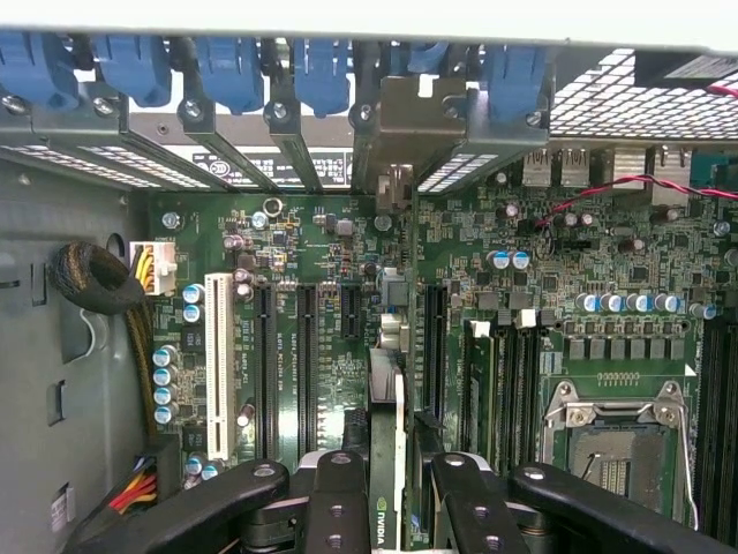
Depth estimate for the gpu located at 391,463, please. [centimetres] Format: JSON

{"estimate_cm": 14}

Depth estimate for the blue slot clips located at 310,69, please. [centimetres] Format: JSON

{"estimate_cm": 9}

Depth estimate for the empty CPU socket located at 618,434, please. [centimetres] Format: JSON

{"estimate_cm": 23}

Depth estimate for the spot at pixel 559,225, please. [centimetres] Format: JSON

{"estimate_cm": 22}

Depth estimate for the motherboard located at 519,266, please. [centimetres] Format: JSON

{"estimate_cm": 22}

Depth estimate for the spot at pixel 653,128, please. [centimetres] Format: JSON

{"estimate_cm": 17}

